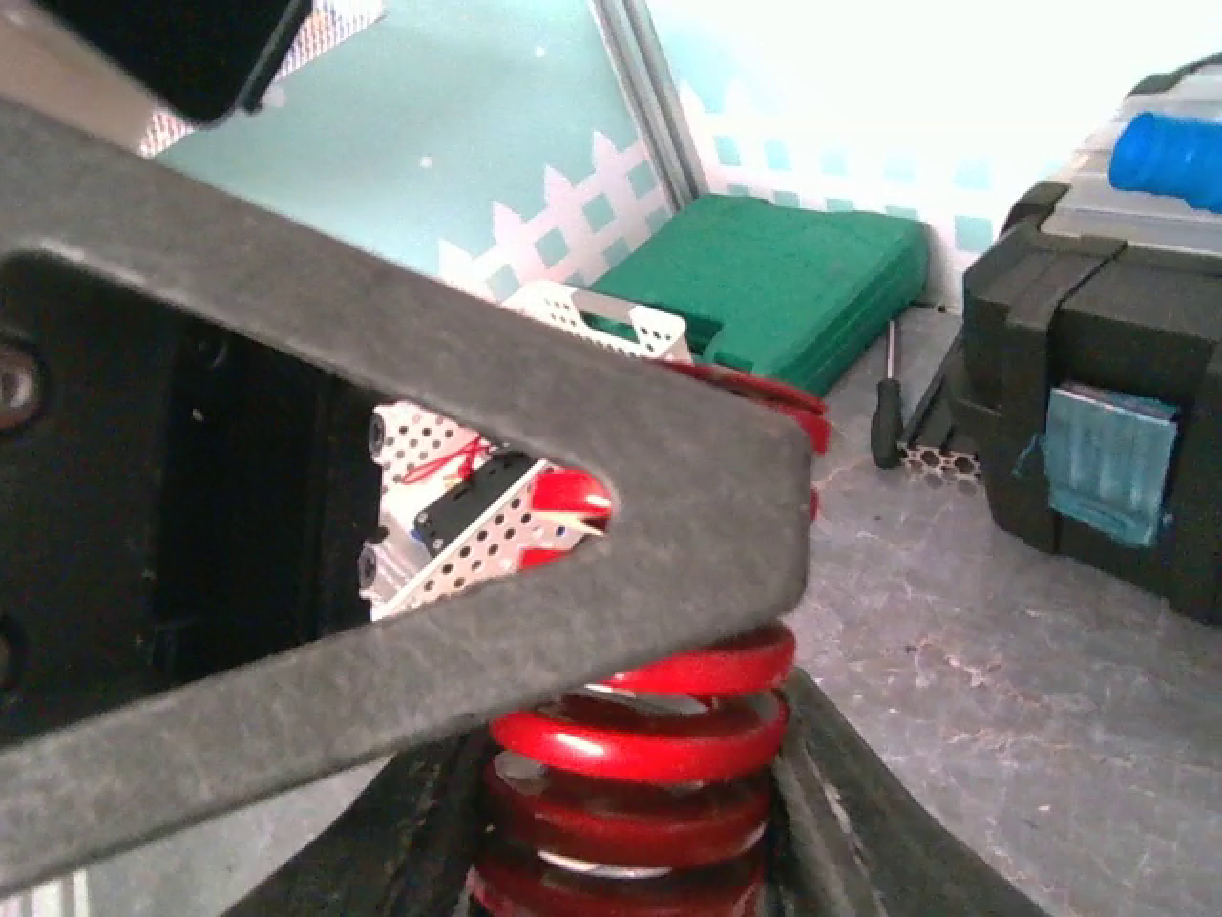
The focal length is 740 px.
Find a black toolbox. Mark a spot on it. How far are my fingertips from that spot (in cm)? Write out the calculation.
Where the fingertips would meet: at (612, 711), depth ≈ 9.6 cm
Black toolbox: at (1083, 381), depth ≈ 28.2 cm
Forward = object depth - fingertip depth = 28.2 - 9.6 = 18.6 cm
Right of the fingertips ≈ 18.3 cm
Down from the fingertips ≈ -6.1 cm
Distance = √(forward² + right² + down²) = √(18.6² + 18.3² + (-6.1)²) = 26.8 cm
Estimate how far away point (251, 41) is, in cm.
10.8
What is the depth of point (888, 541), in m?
0.435
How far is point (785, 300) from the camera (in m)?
0.546
